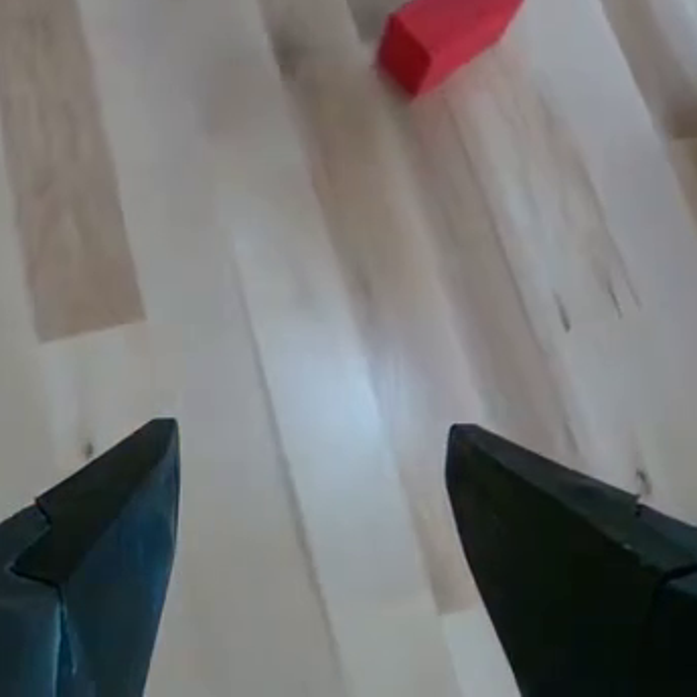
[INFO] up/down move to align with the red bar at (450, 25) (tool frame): 8 centimetres up.
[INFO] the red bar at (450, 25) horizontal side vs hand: Right.
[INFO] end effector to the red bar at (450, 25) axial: 23 centimetres.
